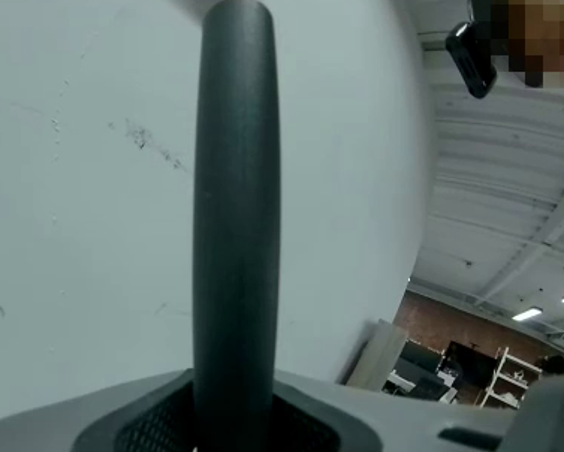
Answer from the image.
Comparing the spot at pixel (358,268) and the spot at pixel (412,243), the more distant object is the spot at pixel (412,243).
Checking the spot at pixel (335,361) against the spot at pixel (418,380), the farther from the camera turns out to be the spot at pixel (418,380).
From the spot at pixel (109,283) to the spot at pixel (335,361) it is 83 centimetres.
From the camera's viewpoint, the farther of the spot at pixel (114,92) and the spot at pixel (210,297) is the spot at pixel (114,92).
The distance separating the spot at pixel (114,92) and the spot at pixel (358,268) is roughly 71 centimetres.
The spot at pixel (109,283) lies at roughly 17 centimetres from the camera.
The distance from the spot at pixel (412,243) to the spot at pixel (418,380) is 256 centimetres.
